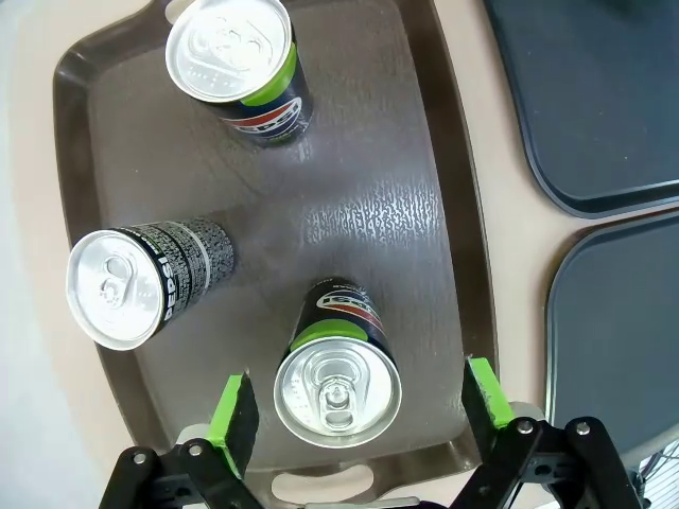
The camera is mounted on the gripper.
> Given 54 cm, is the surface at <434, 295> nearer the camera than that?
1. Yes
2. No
1. Yes
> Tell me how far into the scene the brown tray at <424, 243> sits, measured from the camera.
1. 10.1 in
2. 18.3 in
1. 10.1 in
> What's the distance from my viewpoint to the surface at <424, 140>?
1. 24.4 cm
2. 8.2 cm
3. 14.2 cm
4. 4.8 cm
1. 24.4 cm
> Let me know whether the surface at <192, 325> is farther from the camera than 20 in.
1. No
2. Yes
1. No
